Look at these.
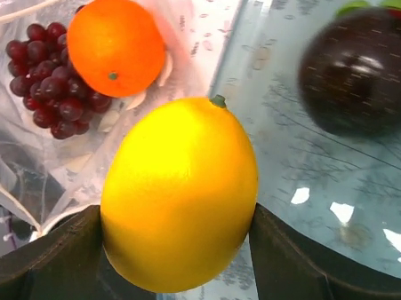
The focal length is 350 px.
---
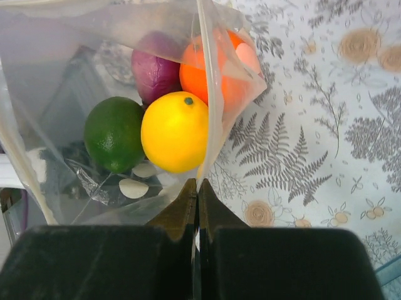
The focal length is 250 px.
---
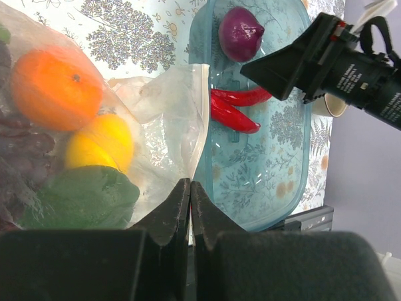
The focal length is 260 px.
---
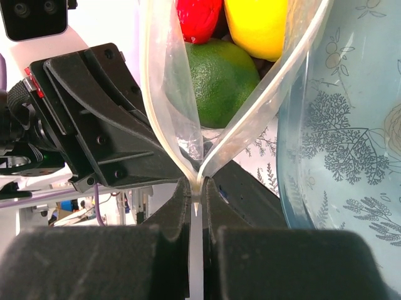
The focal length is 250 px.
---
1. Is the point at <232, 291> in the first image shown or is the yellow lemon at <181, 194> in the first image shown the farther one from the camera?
The point at <232, 291> in the first image shown, by depth.
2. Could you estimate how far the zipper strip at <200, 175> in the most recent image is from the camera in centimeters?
About 14.2 centimeters from the camera.
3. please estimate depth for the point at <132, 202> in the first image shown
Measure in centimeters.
About 12.0 centimeters from the camera.
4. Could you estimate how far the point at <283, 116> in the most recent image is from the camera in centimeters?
Estimated at 22.6 centimeters.
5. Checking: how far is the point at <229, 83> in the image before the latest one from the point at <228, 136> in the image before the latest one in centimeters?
~8.9 centimeters
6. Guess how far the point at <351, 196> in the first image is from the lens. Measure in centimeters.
The point at <351, 196> in the first image sits about 22.2 centimeters away.
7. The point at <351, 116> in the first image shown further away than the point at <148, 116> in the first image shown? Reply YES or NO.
YES
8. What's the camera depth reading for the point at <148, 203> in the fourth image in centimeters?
It's roughly 87.7 centimeters from the lens.
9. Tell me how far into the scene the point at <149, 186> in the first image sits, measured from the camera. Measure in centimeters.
Roughly 11.8 centimeters.
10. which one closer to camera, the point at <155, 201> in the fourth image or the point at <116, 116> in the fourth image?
The point at <116, 116> in the fourth image, it seems.
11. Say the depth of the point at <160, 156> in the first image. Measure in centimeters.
It's about 11.8 centimeters away.
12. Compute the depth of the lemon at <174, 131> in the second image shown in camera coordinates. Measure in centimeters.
Depth: 18.6 centimeters.
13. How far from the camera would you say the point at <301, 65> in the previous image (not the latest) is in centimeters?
About 30.0 centimeters from the camera.
